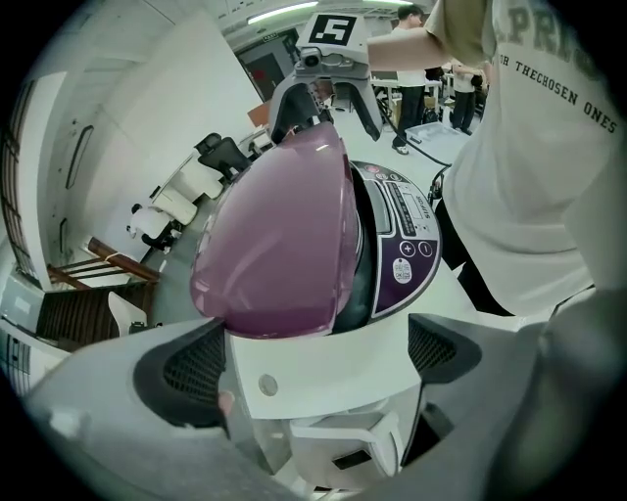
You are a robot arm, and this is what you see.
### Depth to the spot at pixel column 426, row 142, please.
148.7 cm.

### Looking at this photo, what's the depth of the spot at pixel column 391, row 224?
13.5 cm.

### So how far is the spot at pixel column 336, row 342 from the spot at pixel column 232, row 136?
274.5 cm.

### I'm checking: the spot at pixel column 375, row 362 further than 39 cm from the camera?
No.

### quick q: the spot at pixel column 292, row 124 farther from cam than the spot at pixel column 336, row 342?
No.

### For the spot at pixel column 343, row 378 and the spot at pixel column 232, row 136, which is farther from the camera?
The spot at pixel column 232, row 136.

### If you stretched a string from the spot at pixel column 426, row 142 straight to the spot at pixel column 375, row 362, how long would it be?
251.7 cm.

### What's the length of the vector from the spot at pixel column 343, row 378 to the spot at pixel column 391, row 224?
31.3 cm.

